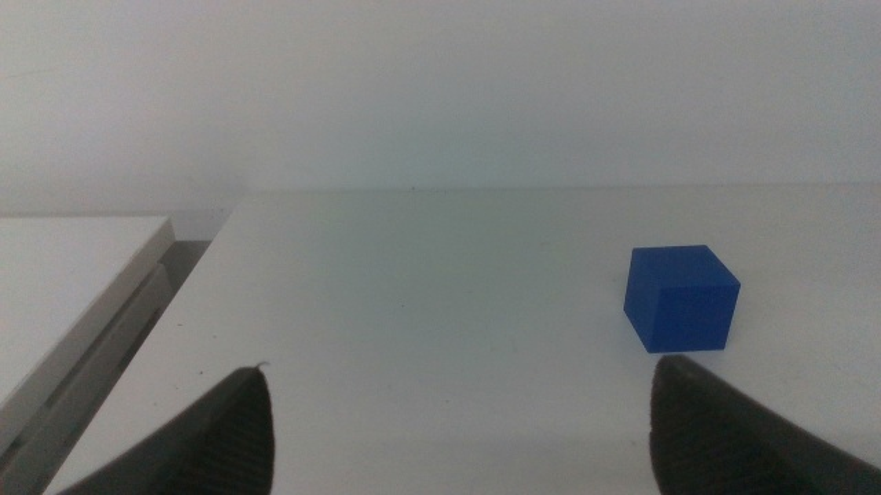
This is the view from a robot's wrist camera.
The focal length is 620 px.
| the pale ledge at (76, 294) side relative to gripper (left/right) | left |
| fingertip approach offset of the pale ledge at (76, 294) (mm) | 326 |
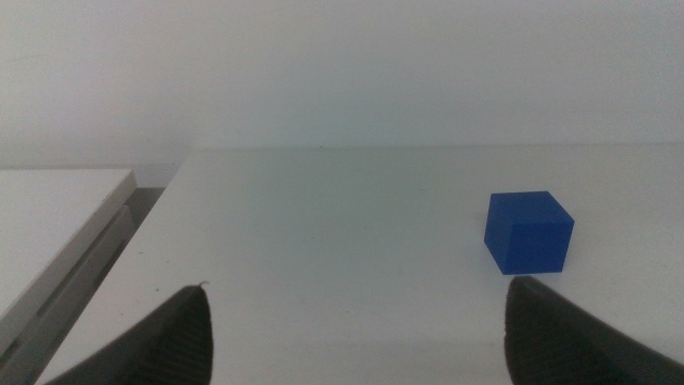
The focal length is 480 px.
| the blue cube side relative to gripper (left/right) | right |
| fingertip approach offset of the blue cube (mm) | 245 |
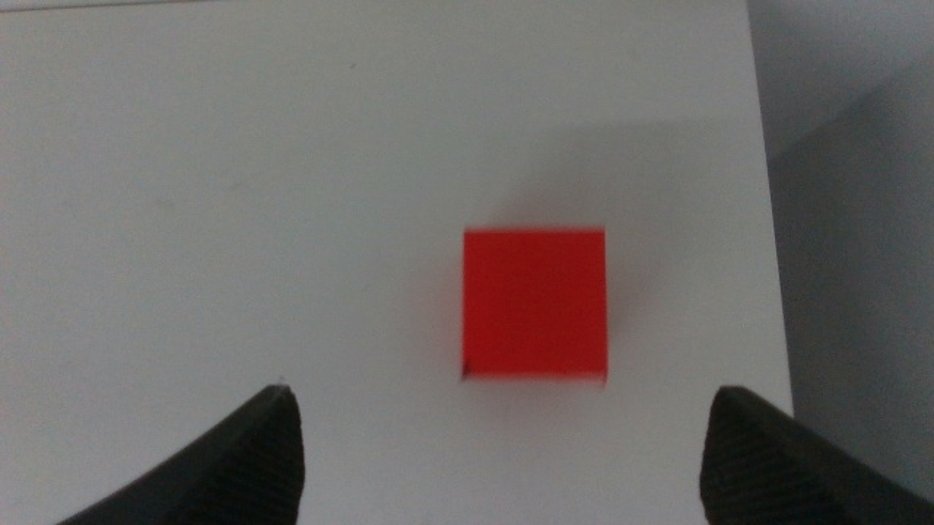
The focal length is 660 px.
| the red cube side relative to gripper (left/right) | right |
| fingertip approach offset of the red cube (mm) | 108 |
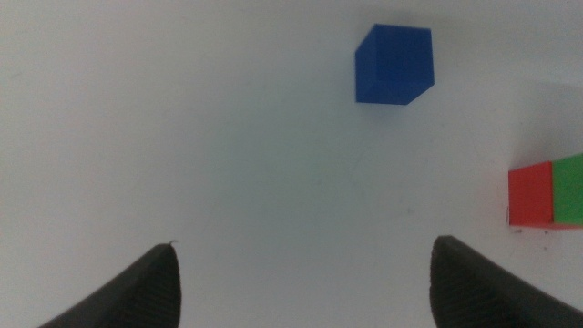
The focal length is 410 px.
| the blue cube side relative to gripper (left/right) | right |
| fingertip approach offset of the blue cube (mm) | 242 |
